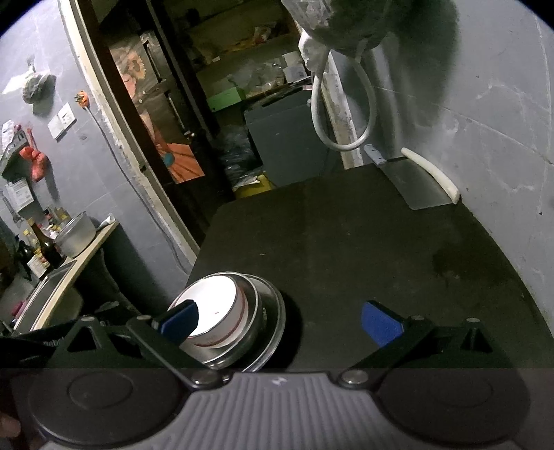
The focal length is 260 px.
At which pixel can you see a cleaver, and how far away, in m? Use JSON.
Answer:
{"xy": [416, 183], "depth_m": 0.408}

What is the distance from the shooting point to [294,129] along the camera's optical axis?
1.04m

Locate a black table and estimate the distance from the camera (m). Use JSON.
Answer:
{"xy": [346, 235], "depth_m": 0.376}

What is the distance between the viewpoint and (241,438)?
0.120 feet

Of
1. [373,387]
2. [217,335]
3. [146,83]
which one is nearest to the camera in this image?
[373,387]

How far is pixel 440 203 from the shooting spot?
351 millimetres

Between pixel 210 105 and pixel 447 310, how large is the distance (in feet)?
6.37

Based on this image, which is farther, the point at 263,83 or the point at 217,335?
the point at 263,83

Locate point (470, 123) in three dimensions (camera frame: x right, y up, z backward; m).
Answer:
(0.247, 0.154, -0.243)

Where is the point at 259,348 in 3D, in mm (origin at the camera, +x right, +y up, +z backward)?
(-21, -106, -241)

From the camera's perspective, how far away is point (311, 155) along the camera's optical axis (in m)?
1.11

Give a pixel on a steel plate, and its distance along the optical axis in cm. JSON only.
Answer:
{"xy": [275, 332], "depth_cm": 25.1}

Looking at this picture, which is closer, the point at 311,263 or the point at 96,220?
the point at 311,263

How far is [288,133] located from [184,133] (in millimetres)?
788

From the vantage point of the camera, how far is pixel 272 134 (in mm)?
1072

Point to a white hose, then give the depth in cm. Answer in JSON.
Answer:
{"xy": [373, 104], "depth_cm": 56.7}

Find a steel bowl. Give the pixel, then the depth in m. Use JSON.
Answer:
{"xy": [253, 325], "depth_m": 0.243}

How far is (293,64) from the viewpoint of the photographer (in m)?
1.53

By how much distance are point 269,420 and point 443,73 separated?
1.353 feet

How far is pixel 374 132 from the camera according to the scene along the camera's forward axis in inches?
26.18

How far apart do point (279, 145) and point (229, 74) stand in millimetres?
1025

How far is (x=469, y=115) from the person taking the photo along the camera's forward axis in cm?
23.8
